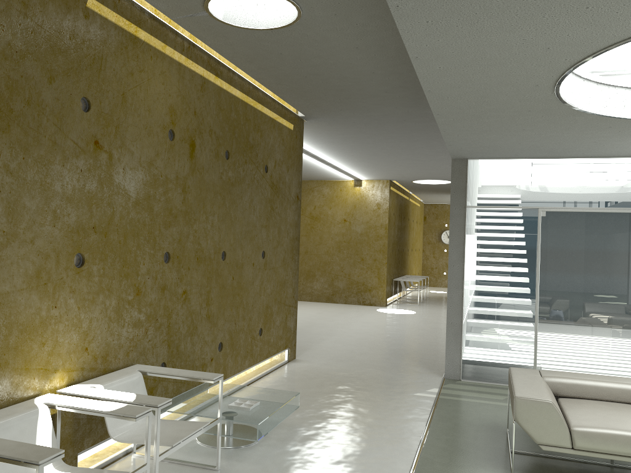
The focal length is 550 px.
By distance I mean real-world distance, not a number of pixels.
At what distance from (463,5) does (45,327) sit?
9.41ft

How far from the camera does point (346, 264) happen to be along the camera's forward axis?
14.5m

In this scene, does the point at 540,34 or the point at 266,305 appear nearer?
the point at 540,34

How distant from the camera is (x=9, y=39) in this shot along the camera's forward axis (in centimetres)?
294

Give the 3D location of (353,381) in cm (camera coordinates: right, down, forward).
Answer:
(44, 170, 640)

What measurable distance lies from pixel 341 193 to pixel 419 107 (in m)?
7.93

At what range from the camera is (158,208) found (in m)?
4.30

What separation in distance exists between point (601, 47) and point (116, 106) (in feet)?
9.95

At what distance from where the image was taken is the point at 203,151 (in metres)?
4.95

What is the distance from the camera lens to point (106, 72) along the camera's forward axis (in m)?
3.68

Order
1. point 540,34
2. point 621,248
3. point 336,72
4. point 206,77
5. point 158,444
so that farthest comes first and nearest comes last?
point 621,248 → point 336,72 → point 206,77 → point 158,444 → point 540,34

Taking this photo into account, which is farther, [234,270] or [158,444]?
[234,270]

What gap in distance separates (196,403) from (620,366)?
184 inches

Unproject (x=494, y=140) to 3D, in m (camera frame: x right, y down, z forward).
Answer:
(1.80, -0.96, 5.50)

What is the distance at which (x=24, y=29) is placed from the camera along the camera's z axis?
3.03 m

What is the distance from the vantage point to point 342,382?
633cm

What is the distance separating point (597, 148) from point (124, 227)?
4781 mm

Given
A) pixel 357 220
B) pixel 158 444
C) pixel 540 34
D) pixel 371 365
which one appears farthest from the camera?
pixel 357 220

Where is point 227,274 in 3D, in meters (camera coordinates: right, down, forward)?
(-0.88, 0.39, 5.49)

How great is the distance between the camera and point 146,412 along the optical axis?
2983mm

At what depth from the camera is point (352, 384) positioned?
6260 mm

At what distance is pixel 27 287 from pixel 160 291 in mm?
1337

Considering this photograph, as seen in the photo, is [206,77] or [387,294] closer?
[206,77]
